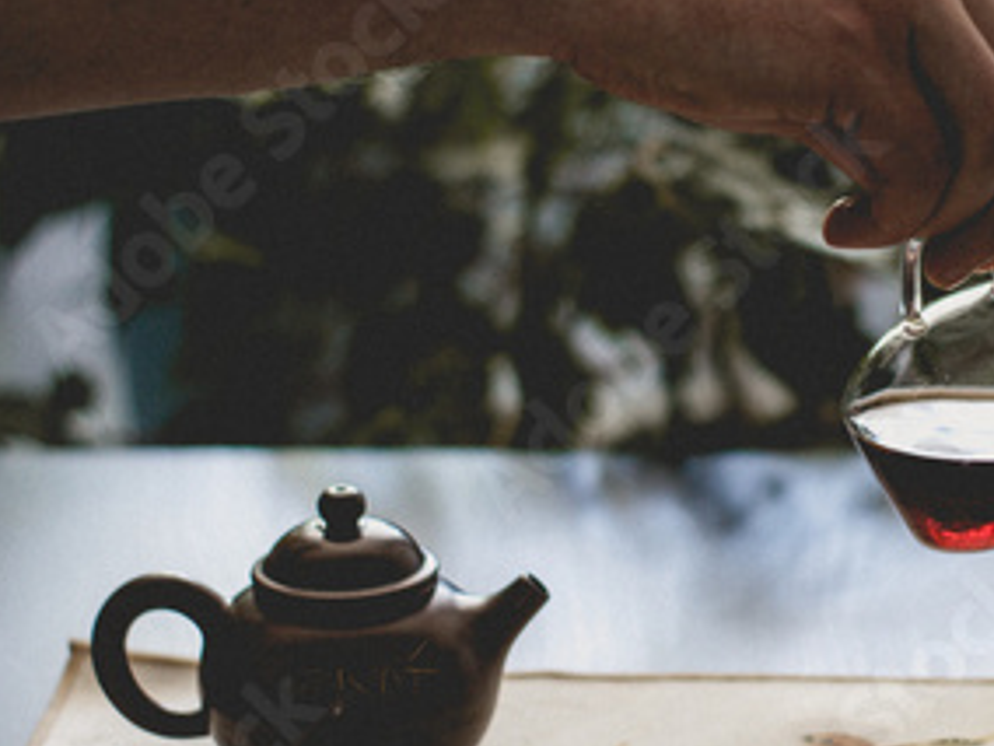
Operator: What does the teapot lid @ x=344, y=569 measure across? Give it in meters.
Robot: 0.054 meters.
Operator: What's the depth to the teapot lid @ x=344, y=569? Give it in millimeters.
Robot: 866 millimeters.
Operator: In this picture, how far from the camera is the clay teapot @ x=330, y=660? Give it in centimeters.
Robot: 85.0 centimeters.
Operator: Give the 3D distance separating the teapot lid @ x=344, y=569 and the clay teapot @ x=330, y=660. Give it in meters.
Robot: 0.029 meters.
